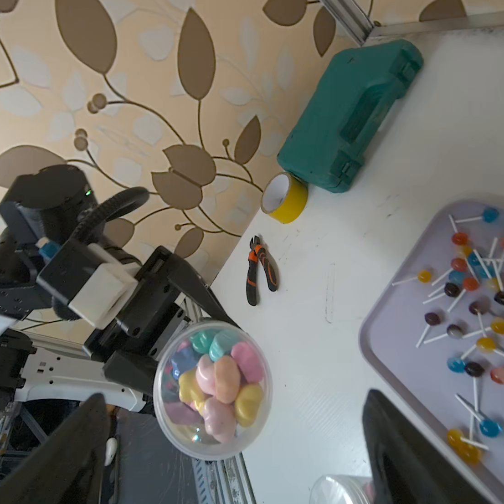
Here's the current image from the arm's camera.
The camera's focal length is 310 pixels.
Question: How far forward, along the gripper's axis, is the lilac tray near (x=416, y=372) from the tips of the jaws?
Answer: 17.9 centimetres

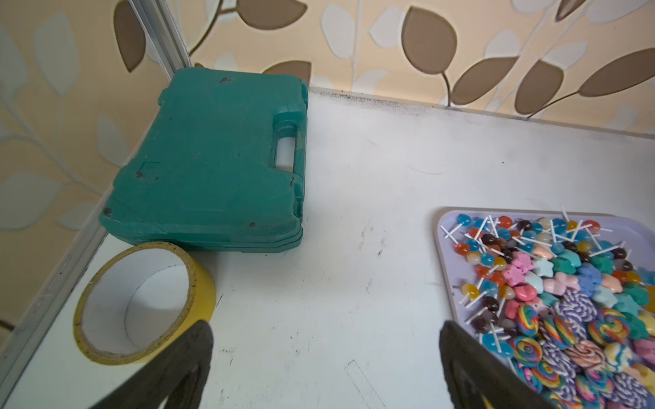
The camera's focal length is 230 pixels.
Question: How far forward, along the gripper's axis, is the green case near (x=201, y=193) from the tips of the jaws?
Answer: 14.9 centimetres

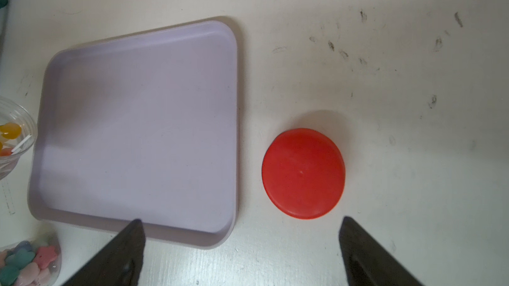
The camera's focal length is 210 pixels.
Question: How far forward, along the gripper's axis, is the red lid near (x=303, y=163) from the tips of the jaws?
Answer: 7.3 centimetres

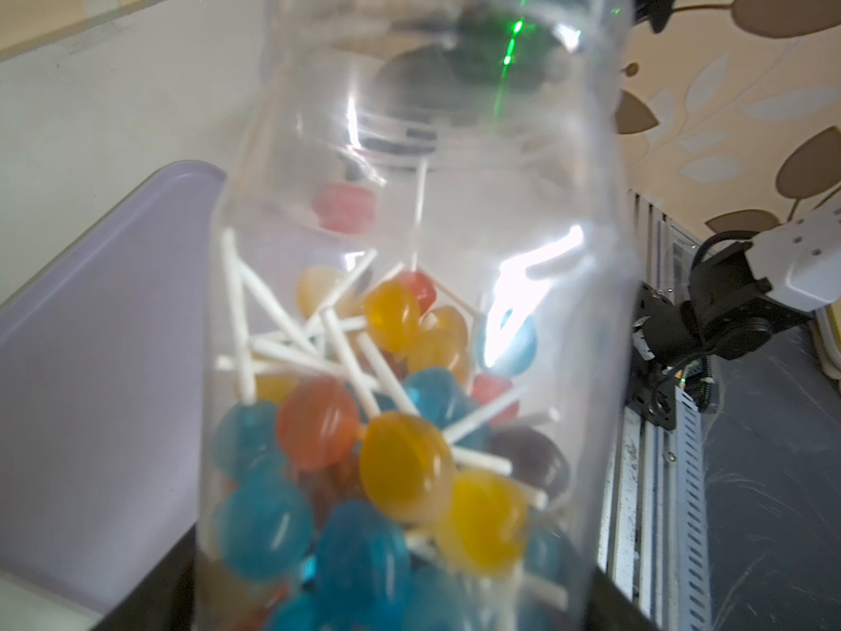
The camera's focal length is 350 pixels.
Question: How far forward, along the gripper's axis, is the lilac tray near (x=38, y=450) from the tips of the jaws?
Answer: 10.4 centimetres

